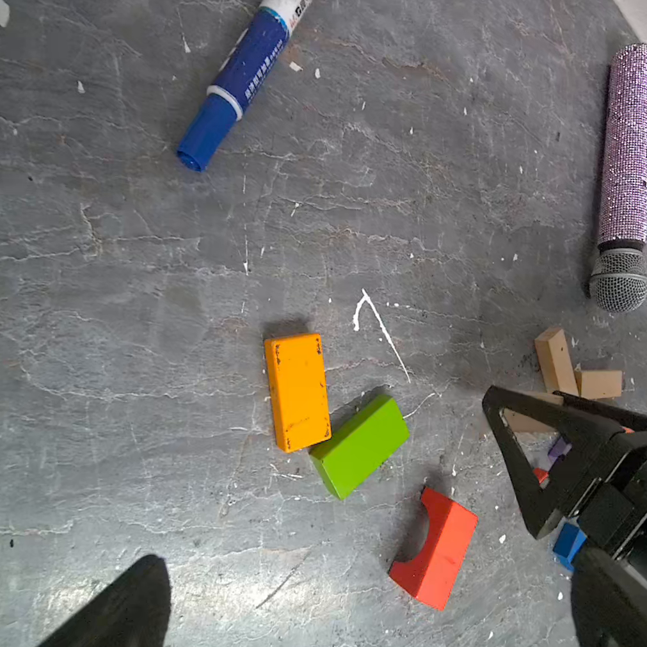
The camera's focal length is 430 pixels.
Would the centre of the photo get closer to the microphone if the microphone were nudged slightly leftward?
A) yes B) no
A) yes
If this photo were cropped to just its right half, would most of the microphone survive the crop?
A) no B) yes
B) yes
